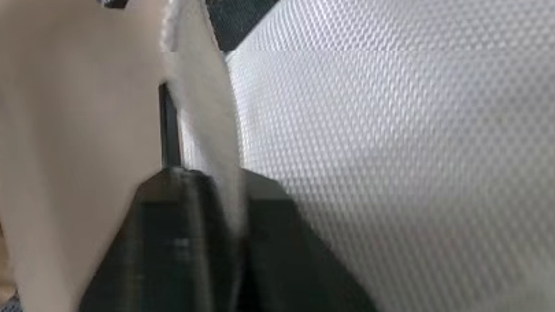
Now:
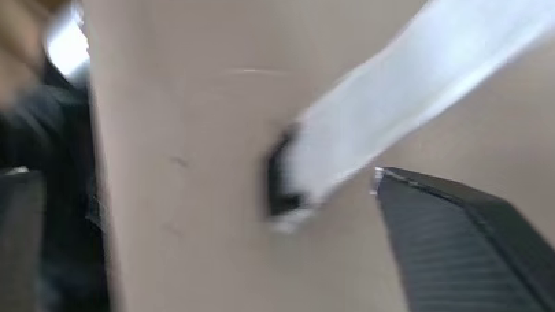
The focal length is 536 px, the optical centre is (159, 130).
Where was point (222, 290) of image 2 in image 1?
out of view
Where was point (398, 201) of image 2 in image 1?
on the gripper
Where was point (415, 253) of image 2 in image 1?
on the gripper
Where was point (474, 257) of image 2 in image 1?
on the gripper
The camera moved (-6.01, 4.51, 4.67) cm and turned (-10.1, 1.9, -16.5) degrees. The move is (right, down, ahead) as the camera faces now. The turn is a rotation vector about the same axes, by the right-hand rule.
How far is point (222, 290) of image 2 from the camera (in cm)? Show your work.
Same point in image 1: out of view, so can't triangulate
Estimated depth ≈ 12.6 cm
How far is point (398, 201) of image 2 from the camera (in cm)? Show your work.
Same point in image 1: it moves with the camera, so can't triangulate
Estimated depth ≈ 9.3 cm
